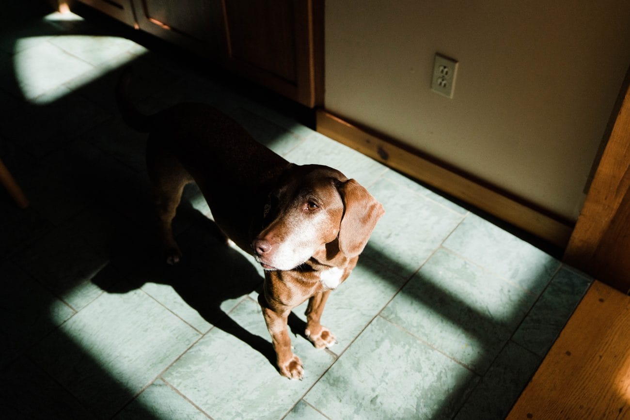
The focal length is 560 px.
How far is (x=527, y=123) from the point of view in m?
2.29

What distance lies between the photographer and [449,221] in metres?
2.64

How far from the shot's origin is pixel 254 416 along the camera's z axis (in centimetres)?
199

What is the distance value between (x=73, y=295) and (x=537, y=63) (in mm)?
2074

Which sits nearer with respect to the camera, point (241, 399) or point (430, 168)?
point (241, 399)

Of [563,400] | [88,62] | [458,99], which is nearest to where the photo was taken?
[563,400]

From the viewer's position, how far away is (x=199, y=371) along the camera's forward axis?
211cm

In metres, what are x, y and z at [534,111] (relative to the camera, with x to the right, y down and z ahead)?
(0.88, -0.39, 2.24)

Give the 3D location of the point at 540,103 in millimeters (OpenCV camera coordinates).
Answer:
(887, -419, 2207)

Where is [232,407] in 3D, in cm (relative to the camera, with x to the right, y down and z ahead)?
(-30, 71, 202)

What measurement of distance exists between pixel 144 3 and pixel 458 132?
2191 mm

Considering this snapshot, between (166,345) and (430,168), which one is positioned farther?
(430,168)

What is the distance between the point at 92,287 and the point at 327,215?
133cm

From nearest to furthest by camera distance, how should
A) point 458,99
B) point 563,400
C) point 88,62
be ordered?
point 563,400 < point 458,99 < point 88,62

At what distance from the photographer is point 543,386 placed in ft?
6.77

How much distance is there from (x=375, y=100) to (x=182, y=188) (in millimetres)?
1066

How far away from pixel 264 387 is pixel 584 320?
4.26ft

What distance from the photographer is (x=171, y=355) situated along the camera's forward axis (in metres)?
2.17

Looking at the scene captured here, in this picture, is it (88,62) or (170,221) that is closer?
(170,221)

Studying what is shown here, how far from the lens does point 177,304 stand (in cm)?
233

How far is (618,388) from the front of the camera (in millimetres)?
2057

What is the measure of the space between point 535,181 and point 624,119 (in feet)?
1.82

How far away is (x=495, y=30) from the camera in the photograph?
2160 mm
